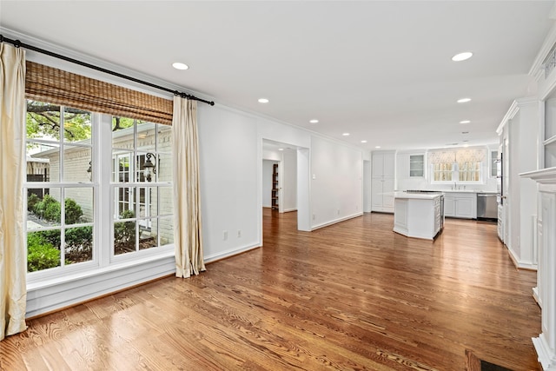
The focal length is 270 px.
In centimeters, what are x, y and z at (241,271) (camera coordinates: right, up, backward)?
(-50, -120, -373)

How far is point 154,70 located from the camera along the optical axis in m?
3.04

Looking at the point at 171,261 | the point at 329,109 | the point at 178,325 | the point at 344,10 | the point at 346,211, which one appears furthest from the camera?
the point at 346,211

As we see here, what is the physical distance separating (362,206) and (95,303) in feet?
29.3

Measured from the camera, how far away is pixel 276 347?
2.05 m

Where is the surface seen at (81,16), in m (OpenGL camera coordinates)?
(-1.49, 1.27, -2.03)

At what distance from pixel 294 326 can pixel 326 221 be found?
5176mm

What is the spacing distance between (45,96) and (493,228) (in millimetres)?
9287

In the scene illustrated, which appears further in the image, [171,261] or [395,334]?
[171,261]

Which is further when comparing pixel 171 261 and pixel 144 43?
pixel 171 261

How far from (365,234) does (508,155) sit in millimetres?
3075

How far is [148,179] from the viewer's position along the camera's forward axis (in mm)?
3496

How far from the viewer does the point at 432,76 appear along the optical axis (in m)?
3.09

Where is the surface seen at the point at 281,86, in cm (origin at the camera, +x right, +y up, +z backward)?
(5, 129, -349)

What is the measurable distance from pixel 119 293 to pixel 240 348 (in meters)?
1.76

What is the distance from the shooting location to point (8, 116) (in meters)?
2.15

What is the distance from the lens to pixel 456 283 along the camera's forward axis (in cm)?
332

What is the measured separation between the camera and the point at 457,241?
18.6ft

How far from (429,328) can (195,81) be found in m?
3.61

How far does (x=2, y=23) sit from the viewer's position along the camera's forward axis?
213 centimetres

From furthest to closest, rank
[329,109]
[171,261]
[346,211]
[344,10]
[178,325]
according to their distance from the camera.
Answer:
[346,211], [329,109], [171,261], [178,325], [344,10]

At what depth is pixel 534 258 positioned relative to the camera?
379 centimetres

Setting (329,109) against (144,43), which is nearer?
(144,43)
